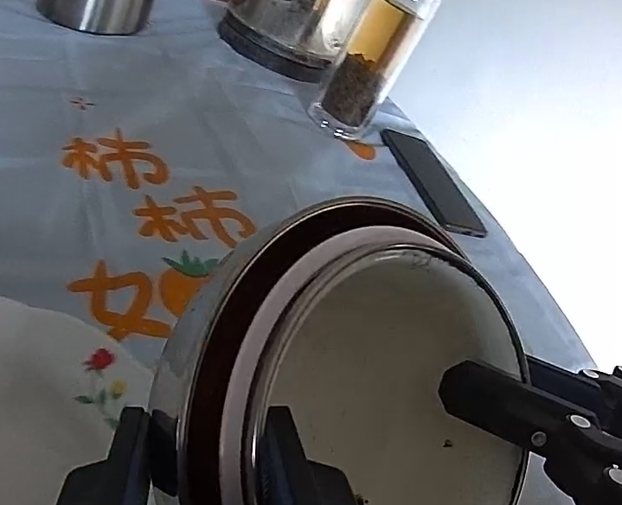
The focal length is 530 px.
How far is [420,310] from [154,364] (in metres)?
0.147

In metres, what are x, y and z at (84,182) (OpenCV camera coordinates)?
(-0.145, -0.047, 0.321)

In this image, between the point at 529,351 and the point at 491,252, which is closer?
the point at 529,351

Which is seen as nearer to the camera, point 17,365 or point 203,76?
point 17,365

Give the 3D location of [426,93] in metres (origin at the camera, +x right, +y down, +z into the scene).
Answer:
(0.494, -0.646, 2.095)

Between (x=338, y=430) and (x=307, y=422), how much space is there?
1.2 centimetres

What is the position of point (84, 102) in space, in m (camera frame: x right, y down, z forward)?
(-0.177, -0.124, 0.388)

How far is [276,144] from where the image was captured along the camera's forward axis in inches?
18.66

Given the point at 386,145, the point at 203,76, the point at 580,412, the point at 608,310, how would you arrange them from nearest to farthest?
1. the point at 580,412
2. the point at 203,76
3. the point at 386,145
4. the point at 608,310

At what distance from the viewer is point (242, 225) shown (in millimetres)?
366

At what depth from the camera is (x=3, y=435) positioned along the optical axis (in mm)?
178

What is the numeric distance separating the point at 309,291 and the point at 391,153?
0.494 meters

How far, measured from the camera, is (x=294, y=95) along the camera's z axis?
0.582 m

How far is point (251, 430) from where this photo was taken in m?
0.104

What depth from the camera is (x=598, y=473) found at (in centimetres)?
11.8

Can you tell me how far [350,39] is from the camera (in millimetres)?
516

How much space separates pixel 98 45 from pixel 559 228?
1532 mm

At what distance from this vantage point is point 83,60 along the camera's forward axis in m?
0.436

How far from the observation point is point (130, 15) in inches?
19.89

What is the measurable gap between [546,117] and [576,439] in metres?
1.751

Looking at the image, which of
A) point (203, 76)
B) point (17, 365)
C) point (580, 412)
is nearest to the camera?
point (580, 412)

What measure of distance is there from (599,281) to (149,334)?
1.572m

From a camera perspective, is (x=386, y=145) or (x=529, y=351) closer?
(x=529, y=351)
